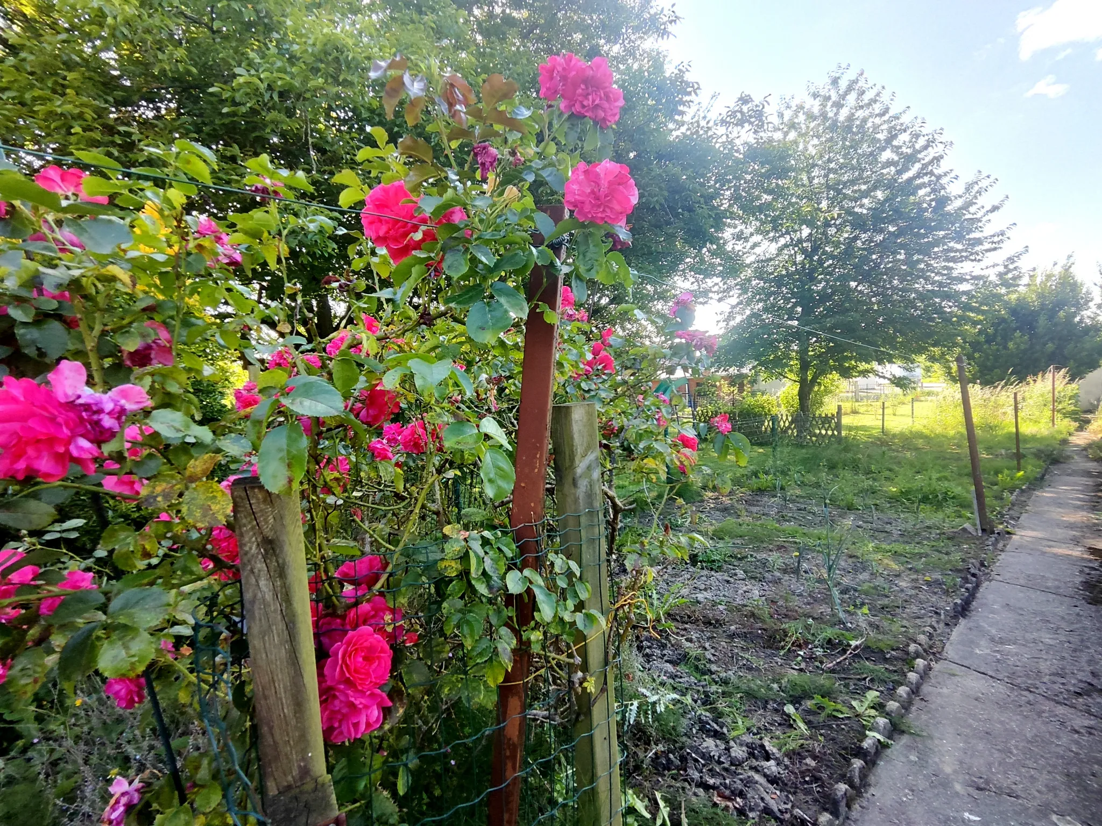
the pink rose located at column 66, row 183 / the pink rose bloom located at column 400, row 220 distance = 32.7 cm.
the pink rose bloom located at column 400, row 220 range from camera = 65.5 cm.
nearer of the pink rose located at column 66, row 183 and point column 255, row 561 = Point column 255, row 561.
depth at point column 28, row 360 = 49.7 cm.
point column 597, row 94 depth estimate = 69.0 cm.
point column 361, row 700 depth value = 56.2 cm.
straight-line distance point column 361, row 700 to point column 255, row 561 = 18.7 cm.
